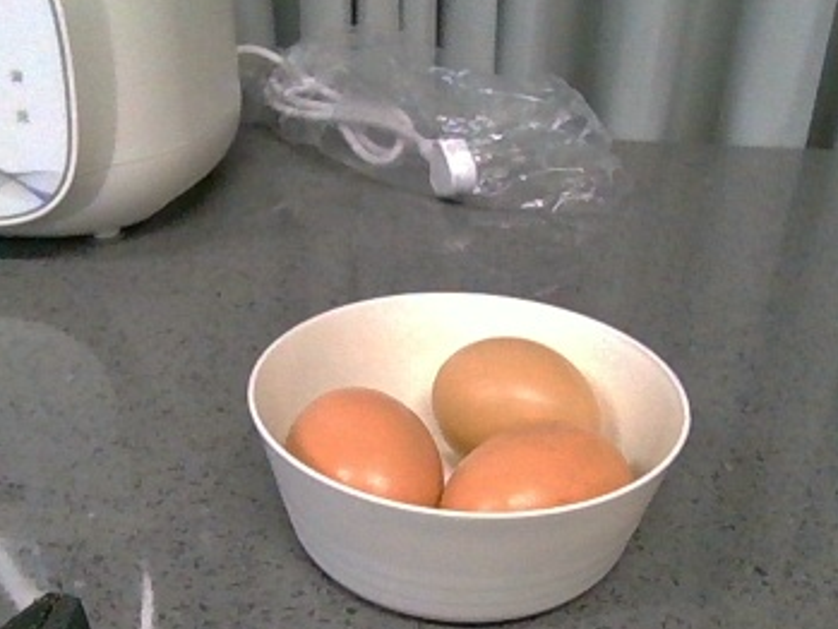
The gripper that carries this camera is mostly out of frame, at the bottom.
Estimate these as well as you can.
(1) Which side of the fingers is the egg at pixel 358,435 on, and how far over (metres)? Tell me briefly.
Solution: Best guess: 0.015 metres to the left.
(2) Under 0.07 metres from my fingertips to the white bowl at pixel 421,560? True or false?
Solution: False.
(3) 0.08 metres forward along the gripper axis — would that still leave it short of the egg at pixel 358,435? True or false?
Solution: True.
